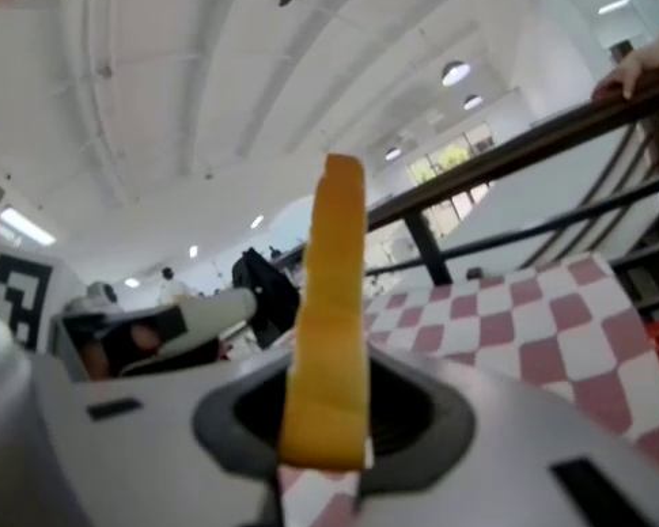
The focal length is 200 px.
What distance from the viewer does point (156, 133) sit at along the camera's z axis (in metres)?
2.076

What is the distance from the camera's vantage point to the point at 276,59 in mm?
2126

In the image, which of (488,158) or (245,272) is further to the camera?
(245,272)

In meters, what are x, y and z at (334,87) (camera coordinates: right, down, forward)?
(0.095, -3.539, 3.268)

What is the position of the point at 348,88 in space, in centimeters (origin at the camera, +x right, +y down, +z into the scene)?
(37.3, -351.2, 327.0)

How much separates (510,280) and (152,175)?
4601mm

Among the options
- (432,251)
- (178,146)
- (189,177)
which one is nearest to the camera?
(432,251)

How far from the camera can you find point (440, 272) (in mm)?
606

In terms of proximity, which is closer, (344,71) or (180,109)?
(180,109)

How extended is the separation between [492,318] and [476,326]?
0.115 feet

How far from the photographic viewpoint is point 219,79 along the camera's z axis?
1.960m

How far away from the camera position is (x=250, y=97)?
8.714ft

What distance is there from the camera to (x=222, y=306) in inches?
5.17

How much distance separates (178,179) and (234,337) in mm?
4049

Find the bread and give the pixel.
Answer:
[332,299]

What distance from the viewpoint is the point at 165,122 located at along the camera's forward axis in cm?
201.7

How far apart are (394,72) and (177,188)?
5.226 metres

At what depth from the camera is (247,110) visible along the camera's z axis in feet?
9.620
